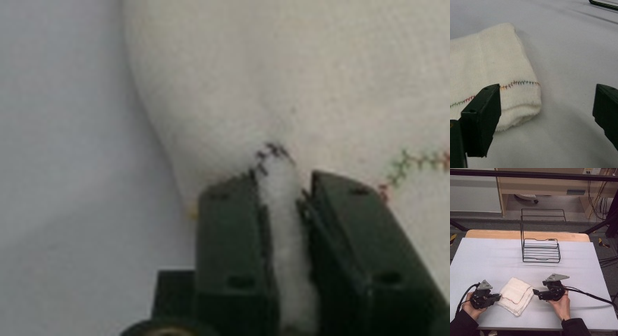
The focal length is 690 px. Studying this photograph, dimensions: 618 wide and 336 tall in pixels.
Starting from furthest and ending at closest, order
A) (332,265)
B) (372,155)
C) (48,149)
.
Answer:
(48,149) > (372,155) > (332,265)

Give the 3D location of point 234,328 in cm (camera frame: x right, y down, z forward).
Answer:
(0.1, 1.7, 7.2)

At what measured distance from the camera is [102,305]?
0.116 metres

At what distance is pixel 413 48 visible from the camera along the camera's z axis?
0.117m

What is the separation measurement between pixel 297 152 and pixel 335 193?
0.040ft

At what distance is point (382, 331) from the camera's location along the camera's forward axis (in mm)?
72

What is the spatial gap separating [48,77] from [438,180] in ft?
0.248

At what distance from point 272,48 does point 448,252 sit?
0.041 metres

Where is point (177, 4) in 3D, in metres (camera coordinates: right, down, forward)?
(-0.007, -0.025, 0.107)

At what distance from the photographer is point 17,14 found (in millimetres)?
139

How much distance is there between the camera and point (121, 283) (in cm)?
11.8

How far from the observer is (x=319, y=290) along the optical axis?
0.290 feet

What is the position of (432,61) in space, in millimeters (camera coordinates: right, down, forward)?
(35, -18, 117)

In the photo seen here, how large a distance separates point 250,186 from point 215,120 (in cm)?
1.1

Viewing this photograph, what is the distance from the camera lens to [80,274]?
4.62 inches

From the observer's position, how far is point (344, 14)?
0.118 metres

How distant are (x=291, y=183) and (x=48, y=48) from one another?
66mm

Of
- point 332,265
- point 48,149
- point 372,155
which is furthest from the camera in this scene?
point 48,149

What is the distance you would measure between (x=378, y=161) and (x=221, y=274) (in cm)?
3.9

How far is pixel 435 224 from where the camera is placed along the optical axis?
0.103m

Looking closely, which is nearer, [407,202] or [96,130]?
[407,202]

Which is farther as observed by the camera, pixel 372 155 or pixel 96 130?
pixel 96 130
